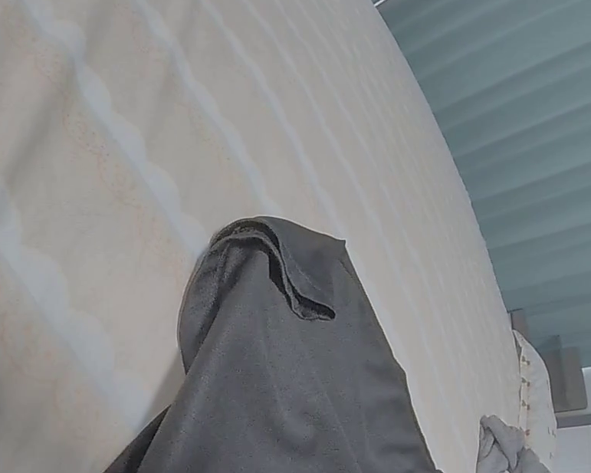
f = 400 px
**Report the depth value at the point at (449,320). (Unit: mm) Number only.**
573

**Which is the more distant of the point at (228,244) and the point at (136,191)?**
point at (228,244)

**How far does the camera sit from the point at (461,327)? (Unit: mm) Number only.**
644

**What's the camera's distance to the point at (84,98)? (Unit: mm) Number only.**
157

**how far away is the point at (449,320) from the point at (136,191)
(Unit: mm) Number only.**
519

